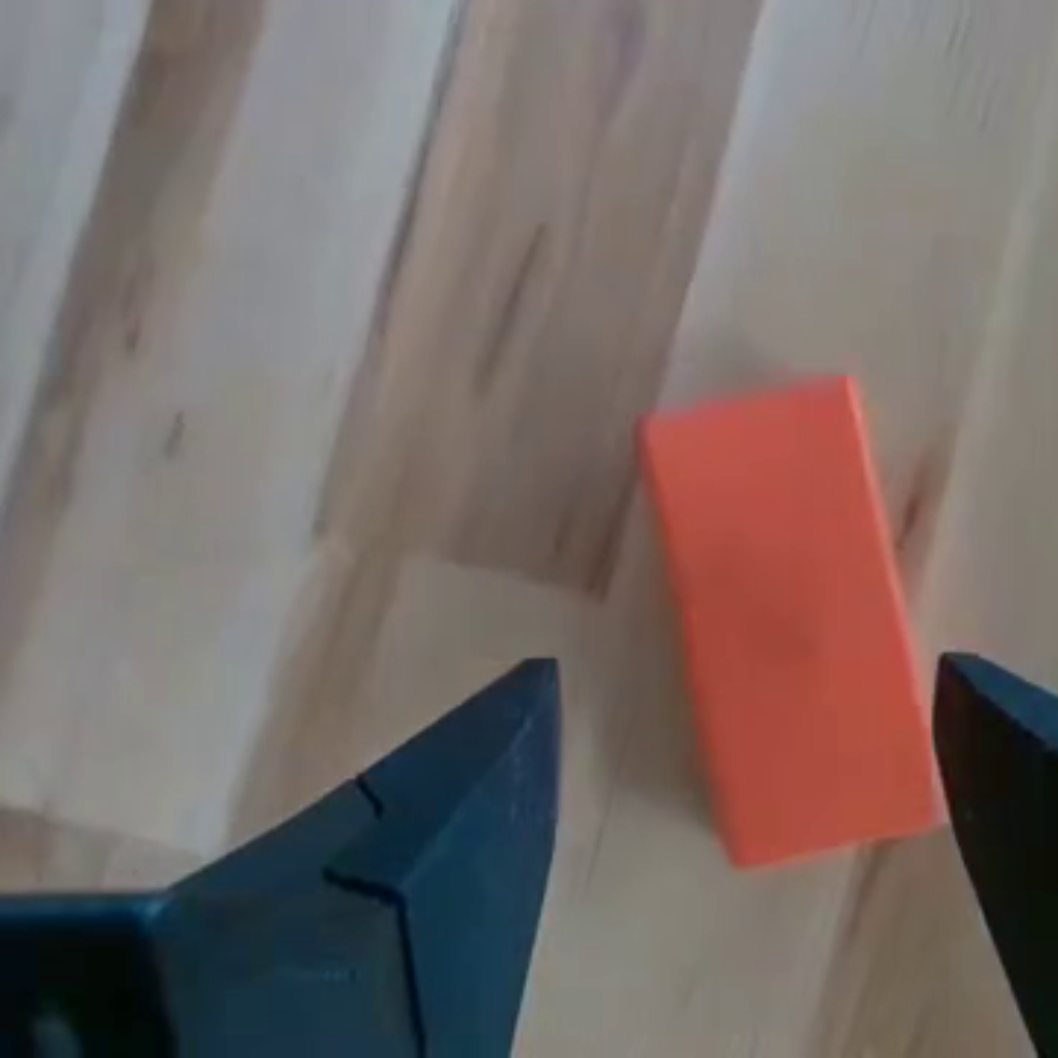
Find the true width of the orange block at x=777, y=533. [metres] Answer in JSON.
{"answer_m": 0.029}
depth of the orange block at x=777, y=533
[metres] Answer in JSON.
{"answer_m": 0.125}
